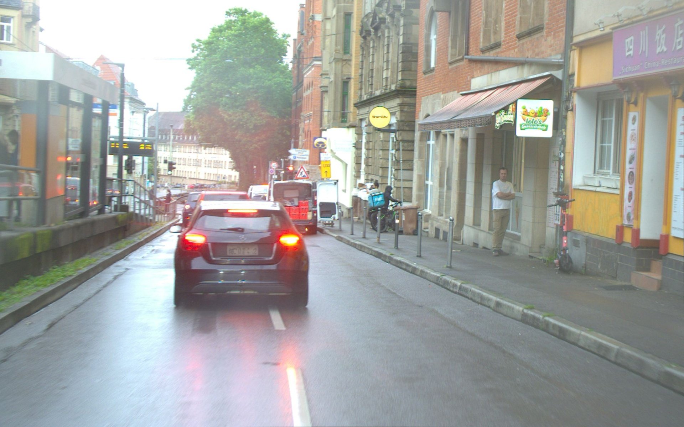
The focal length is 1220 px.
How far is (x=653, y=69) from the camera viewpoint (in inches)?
676

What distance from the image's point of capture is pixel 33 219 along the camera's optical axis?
19.6 m

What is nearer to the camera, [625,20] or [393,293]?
[625,20]

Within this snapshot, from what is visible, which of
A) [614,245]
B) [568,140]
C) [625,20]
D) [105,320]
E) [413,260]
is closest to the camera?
[105,320]

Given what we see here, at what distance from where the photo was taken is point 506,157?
2837 centimetres

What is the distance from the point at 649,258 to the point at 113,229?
1332 centimetres

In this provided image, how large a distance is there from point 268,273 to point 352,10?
48350 millimetres

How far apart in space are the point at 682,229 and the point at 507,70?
485 inches

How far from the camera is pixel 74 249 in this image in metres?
21.5

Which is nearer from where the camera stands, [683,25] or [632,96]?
[683,25]

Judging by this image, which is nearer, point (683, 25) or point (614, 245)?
point (683, 25)

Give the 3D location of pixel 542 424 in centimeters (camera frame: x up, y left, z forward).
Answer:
(-149, -141, 848)

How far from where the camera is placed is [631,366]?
34.9 ft

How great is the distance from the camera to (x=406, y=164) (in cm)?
4353

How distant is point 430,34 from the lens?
39.9 m

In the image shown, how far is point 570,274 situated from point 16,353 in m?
11.8

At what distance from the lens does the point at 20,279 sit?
53.3ft

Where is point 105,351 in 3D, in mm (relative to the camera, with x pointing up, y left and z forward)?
(-1363, 2256, 11774)

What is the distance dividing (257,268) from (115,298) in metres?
3.15

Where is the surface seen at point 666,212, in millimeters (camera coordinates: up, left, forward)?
(-47, -4736, 17718)

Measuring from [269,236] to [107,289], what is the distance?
465 centimetres

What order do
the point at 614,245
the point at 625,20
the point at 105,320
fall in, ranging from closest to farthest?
the point at 105,320 → the point at 625,20 → the point at 614,245

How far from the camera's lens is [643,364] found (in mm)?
10452
